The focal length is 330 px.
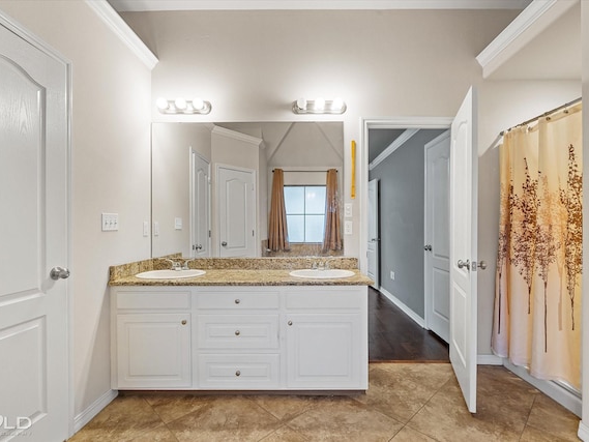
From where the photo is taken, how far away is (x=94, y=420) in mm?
1916

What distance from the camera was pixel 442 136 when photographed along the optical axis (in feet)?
10.2

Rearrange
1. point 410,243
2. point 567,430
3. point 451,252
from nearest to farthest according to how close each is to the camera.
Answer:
point 567,430, point 451,252, point 410,243

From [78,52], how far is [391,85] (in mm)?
2125

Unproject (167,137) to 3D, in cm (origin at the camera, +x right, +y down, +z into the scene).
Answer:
(-102, -67, 265)

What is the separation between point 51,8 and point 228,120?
49.1 inches

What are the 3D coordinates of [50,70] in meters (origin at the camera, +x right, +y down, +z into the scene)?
(-1.20, -0.73, 1.61)

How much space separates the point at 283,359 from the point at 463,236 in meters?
1.40

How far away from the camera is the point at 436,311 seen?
3.37 meters

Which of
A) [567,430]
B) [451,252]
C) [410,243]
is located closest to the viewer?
[567,430]

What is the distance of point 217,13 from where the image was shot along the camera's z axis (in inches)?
103

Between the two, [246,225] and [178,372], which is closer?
[178,372]

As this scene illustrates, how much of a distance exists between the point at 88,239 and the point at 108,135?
2.22 ft

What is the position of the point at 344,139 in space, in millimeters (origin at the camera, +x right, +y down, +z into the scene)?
(393, -648, 2630)

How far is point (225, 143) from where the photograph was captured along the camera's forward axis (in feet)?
8.68

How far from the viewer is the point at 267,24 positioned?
103 inches

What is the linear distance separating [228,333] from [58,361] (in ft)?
2.92

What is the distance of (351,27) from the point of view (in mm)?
2617

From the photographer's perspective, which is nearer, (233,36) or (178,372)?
(178,372)

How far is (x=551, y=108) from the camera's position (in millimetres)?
2610

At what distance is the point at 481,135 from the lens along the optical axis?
2.63 metres

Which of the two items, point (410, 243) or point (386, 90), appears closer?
point (386, 90)

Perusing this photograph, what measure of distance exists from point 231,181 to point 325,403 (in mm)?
1697
